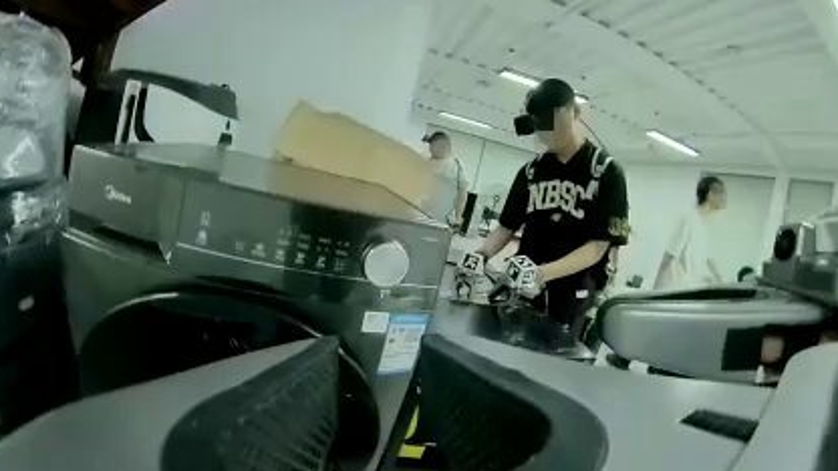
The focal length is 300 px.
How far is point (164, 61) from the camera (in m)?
1.433
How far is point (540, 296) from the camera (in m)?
0.924
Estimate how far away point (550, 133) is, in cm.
93.1
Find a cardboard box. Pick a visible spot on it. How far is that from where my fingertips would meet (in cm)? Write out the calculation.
Where the fingertips would meet: pixel (396, 331), depth ≈ 11.0 cm
Cardboard box: pixel (325, 141), depth ≈ 101.8 cm
Ahead = object depth - fingertip depth = 101.8 - 11.0 = 90.8 cm
Right of the fingertips ≈ -18.0 cm
Down from the fingertips ≈ -22.3 cm
Straight-line distance = sqrt(ahead^2 + right^2 + down^2) = sqrt(90.8^2 + (-18.0)^2 + (-22.3)^2) = 95.2 cm
